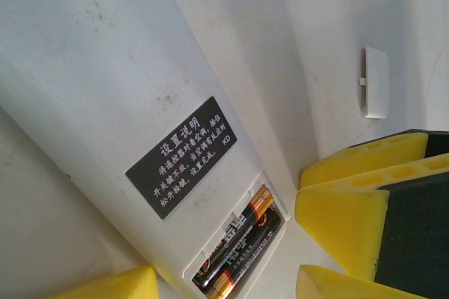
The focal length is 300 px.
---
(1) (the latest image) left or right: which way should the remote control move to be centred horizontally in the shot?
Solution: Right
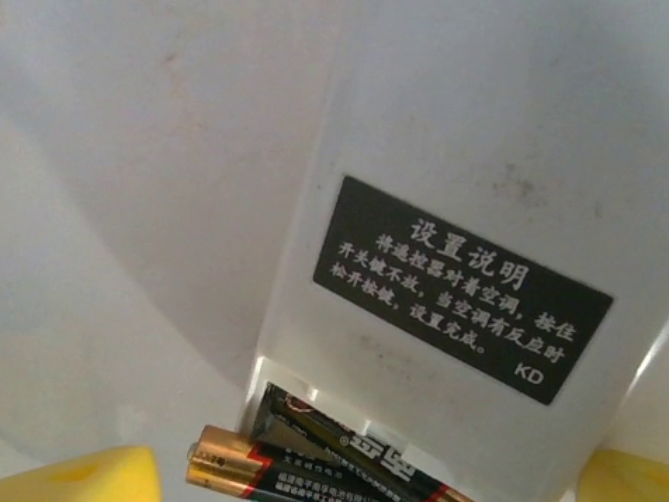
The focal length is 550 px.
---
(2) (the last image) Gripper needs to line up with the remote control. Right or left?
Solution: Right
